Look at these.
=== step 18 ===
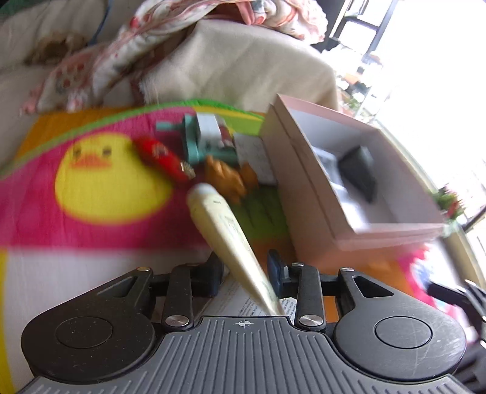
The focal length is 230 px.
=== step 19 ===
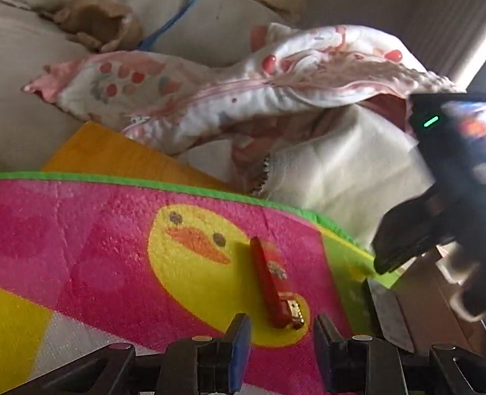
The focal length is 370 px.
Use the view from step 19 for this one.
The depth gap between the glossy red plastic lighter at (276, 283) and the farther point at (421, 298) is 5.2 centimetres.
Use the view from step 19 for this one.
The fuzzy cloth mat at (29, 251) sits 16.0 centimetres from the camera.
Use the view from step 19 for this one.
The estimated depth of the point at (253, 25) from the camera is 87.7 centimetres.
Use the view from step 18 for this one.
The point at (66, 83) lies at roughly 34.7 centimetres from the camera.
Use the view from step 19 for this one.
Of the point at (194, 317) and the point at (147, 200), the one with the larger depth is the point at (147, 200).
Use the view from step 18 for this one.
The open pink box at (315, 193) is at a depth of 17.5 centimetres.
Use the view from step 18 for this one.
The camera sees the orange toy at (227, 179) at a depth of 19.1 centimetres.
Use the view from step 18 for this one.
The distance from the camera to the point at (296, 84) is 34.0 centimetres.
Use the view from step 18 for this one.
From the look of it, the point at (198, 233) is 17.9 centimetres from the camera.
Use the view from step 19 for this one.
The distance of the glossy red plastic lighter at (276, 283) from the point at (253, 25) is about 80.4 centimetres.
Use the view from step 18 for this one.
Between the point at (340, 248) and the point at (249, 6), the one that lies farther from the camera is the point at (249, 6).
